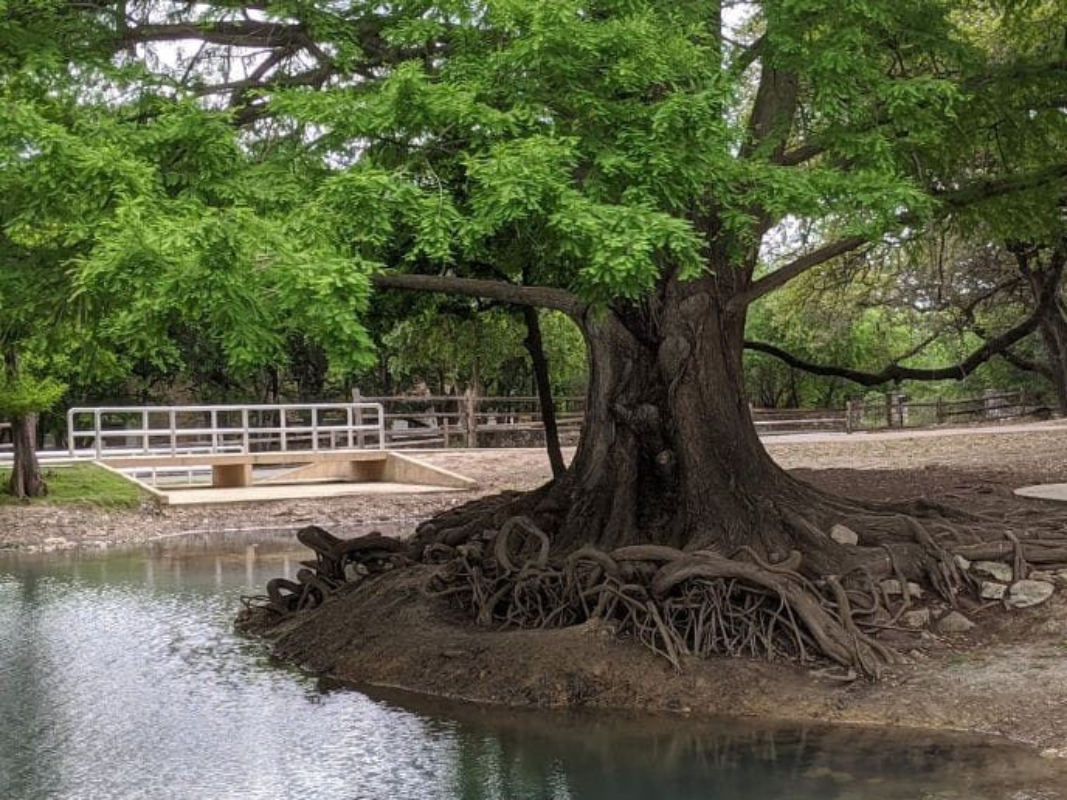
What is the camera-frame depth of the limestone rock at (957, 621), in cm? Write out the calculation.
Edges: (934, 625), (975, 624)
Physical span across the view ≈ 31.2 cm
Apparent span = √((975 - 934)² + (625 - 624)²) = 41 px
Focal length ≈ 1420 px
Depth = focal length · physical span / apparent span = 1420 · 31.2 / 41 = 1080.6 cm
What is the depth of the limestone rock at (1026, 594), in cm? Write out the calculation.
Edges: (1007, 594), (1053, 594)
Physical span across the view ≈ 35.7 cm
Apparent span = 1053 - 1007 = 46 px
Depth = focal length · physical span / apparent span = 1420 · 35.7 / 46 = 1102.0 cm
